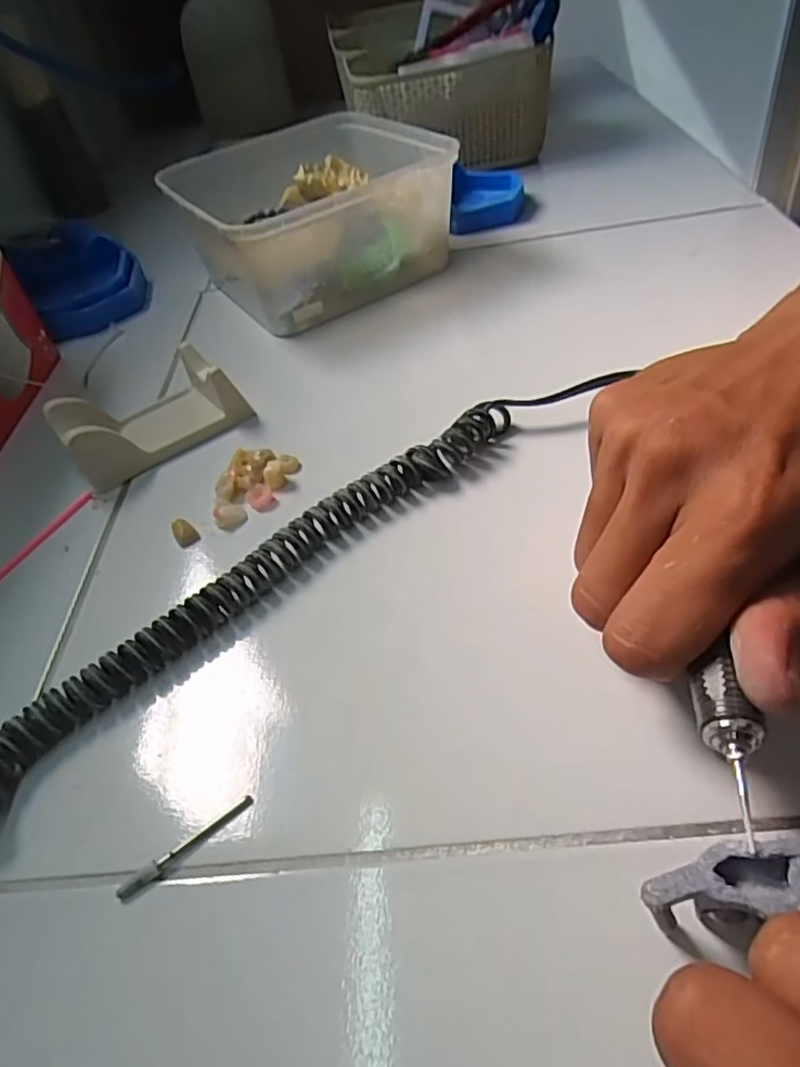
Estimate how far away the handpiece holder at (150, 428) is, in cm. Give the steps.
Edge pixels: (68, 454), (224, 373)
Actual size ≈ 9.1 cm
Size in pixels = √((224 - 68)² + (454 - 373)²) = 176 px
Focal length ≈ 660 px
Distance from the camera = focal length × actual size / size in pixels = 660 × 9.1 / 176 = 34.1 cm
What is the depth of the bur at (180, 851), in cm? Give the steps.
Edge pixels: (117, 898), (253, 803)
Actual size ≈ 5.1 cm
Size in pixels = √((253 - 117)² + (898 - 803)²) = 166 px
Distance from the camera = focal length × actual size / size in pixels = 660 × 5.1 / 166 = 20.3 cm
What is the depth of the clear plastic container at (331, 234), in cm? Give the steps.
Edge pixels: (199, 255), (457, 151)
Actual size ≈ 19.2 cm
Size in pixels = √((457 - 199)² + (255 - 151)²) = 278 px
Distance from the camera = focal length × actual size / size in pixels = 660 × 19.2 / 278 = 45.6 cm
